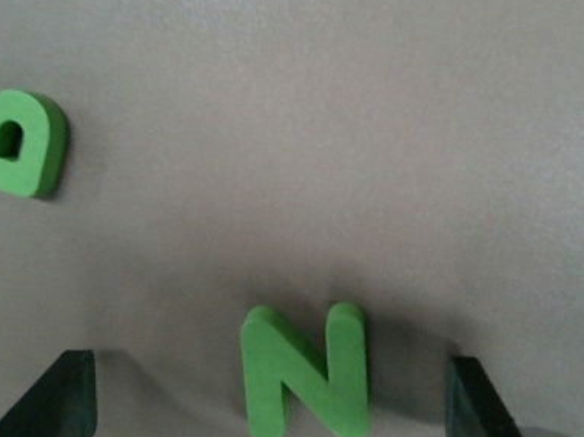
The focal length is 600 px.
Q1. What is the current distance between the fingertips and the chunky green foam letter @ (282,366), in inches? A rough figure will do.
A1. 1in

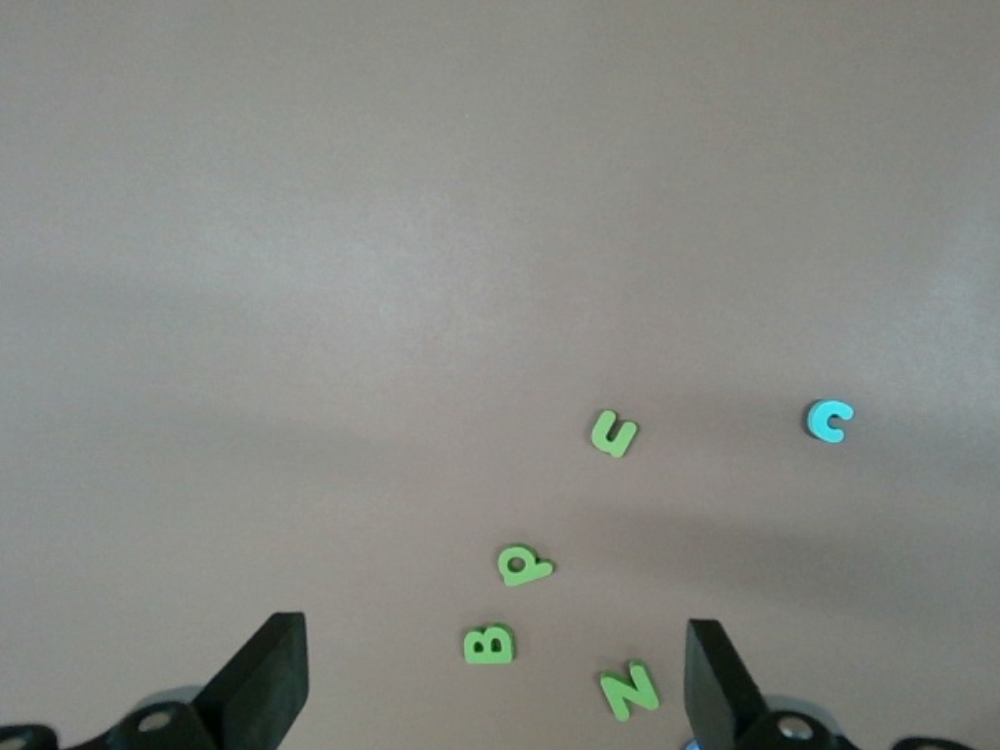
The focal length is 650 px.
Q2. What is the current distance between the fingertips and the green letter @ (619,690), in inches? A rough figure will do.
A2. 11in

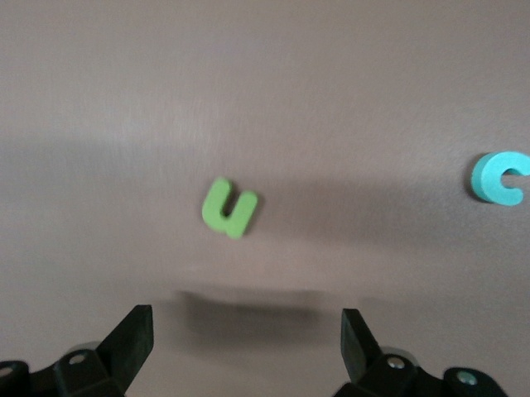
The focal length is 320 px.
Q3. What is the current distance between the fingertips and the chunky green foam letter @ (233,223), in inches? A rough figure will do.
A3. 2in

